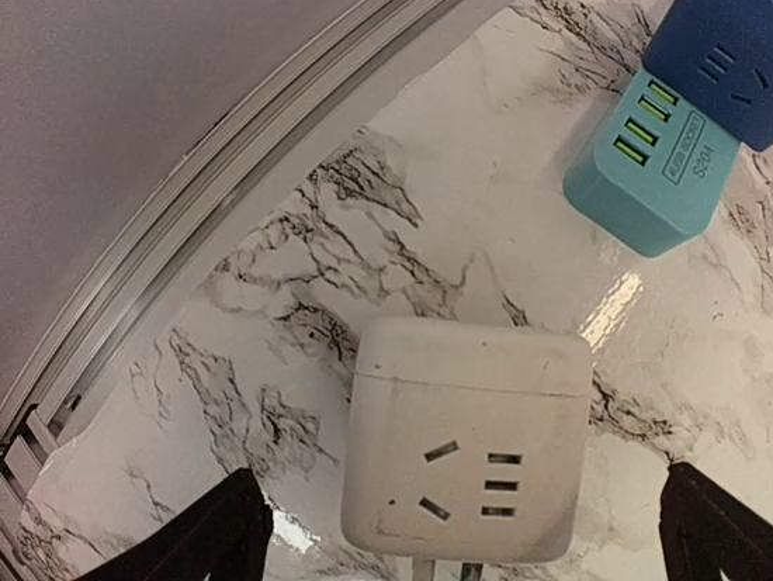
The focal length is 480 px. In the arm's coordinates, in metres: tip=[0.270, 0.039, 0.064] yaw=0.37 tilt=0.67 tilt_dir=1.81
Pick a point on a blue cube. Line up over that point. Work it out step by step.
Blue cube: at (761, 40)
Going straight down, the gripper lands at: (461, 495)
Error right in the image: about 0.091 m
Error up in the image: about 0.115 m
Image right, in the arm's axes = (cos(yaw), sin(yaw)) = (cos(0.37), sin(0.37)) = (0.932, 0.362)
Image up, in the arm's axes = (-sin(yaw), cos(yaw)) = (-0.362, 0.932)
Move = error right * image right + error up * image up = 0.091 * (0.932, 0.362) + 0.115 * (-0.362, 0.932) = (0.043, 0.140) m
Target = tip + move = (0.270, 0.039) + (0.043, 0.140) = (0.313, 0.179) m
Length of the move = sqrt(0.043^2 + 0.140^2) = 0.146 m
Lined up before moving (within 0.02 m)? 0.146 >= 0.02, so no
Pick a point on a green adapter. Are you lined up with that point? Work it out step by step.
Green adapter: at (651, 172)
Going straight down, the gripper lands at: (461, 495)
Error right in the image: about 0.068 m
Error up in the image: about 0.089 m
Image right, in the arm's axes = (cos(yaw), sin(yaw)) = (cos(0.37), sin(0.37)) = (0.932, 0.362)
Image up, in the arm's axes = (-sin(yaw), cos(yaw)) = (-0.362, 0.932)
Move = error right * image right + error up * image up = 0.068 * (0.932, 0.362) + 0.089 * (-0.362, 0.932) = (0.031, 0.108) m
Target = tip + move = (0.270, 0.039) + (0.031, 0.108) = (0.301, 0.147) m
Length of the move = sqrt(0.031^2 + 0.108^2) = 0.112 m
Lined up (within 0.02 m)? 0.112 >= 0.02, so no
